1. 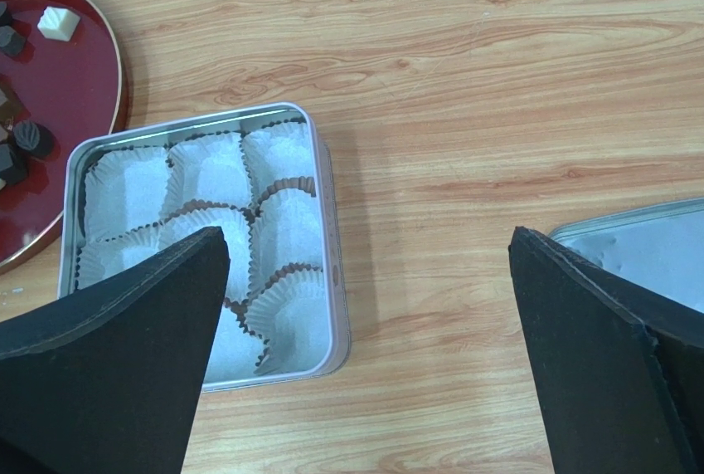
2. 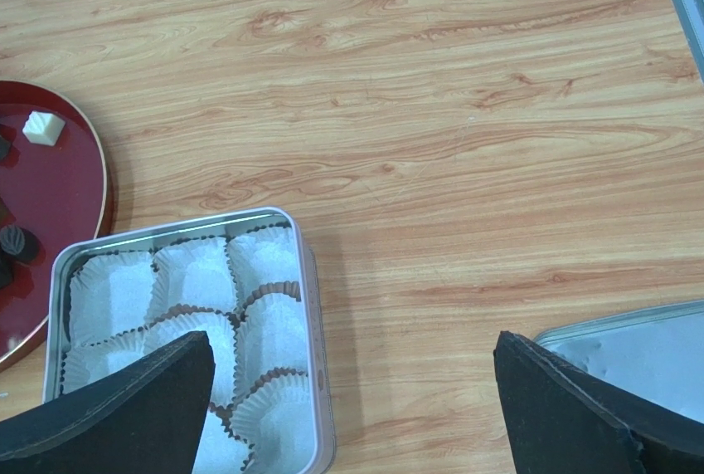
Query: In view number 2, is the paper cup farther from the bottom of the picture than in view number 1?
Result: no
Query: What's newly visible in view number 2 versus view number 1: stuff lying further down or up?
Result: up
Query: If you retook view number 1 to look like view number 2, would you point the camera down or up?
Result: up
